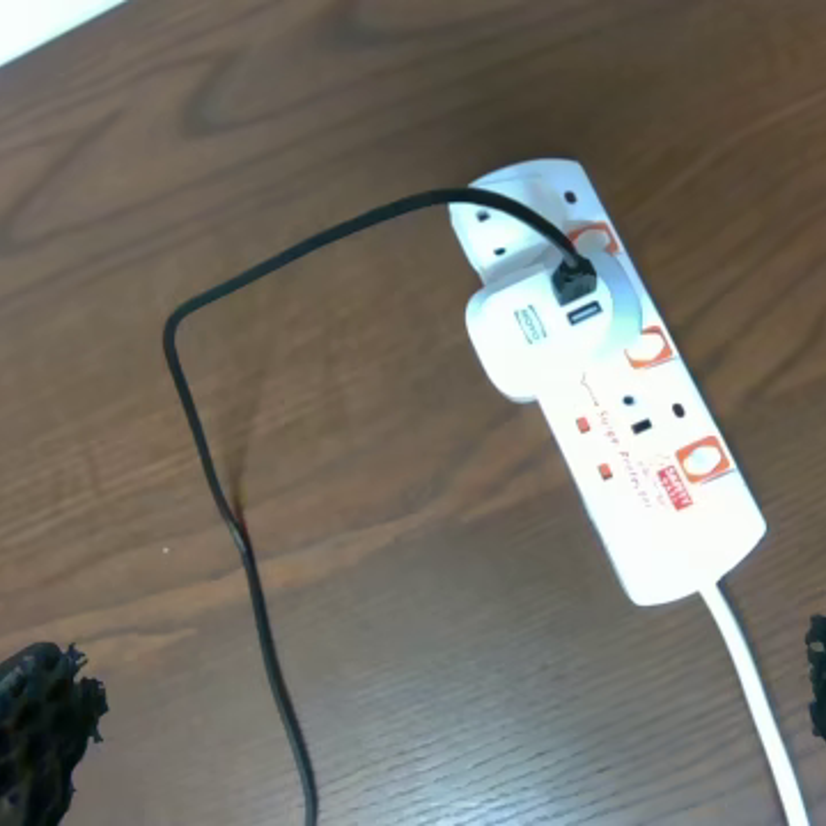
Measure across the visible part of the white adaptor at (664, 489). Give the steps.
Physical span: about 6.5 cm
Edge pixels: (595, 526), (731, 455)
Span in pixels = sqrt((731 - 595)^2 + (526 - 455)^2) = 153 px
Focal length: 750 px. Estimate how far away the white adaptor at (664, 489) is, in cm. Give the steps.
Depth = focal length * physical span / span in pixels = 750 * 6.5 / 153 = 31.9 cm
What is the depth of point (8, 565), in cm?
39.1
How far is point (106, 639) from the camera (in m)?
0.38
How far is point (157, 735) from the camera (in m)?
0.36
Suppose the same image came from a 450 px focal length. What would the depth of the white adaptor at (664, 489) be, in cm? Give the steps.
Depth = focal length * physical span / span in pixels = 450 * 6.5 / 153 = 19.1 cm
